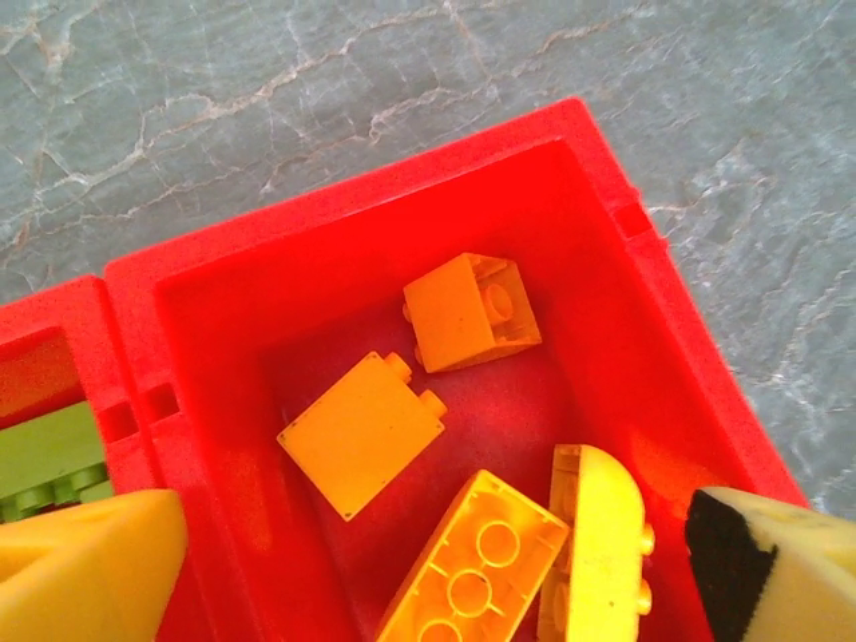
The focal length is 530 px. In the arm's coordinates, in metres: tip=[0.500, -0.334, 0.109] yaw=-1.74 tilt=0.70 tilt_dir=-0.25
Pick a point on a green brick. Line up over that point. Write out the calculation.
Green brick: at (47, 452)
Spot straight below the gripper: (415, 489)
Error right in the picture ~ -0.105 m
Error up in the picture ~ 0.013 m
Picture right, in the arm's axes = (cos(yaw), sin(yaw)) = (cos(-1.74), sin(-1.74)) = (-0.168, -0.986)
Picture up, in the arm's axes = (-sin(yaw), cos(yaw)) = (0.986, -0.168)
Move = error right * picture right + error up * picture up = -0.105 * (-0.168, -0.986) + 0.013 * (0.986, -0.168) = (0.030, 0.101) m
Target = tip + move = (0.500, -0.334) + (0.030, 0.101) = (0.530, -0.233) m
Length of the move = sqrt(0.030**2 + 0.101**2) = 0.105 m
Lined up before moving (within 0.02 m)? 0.105 >= 0.02, so no
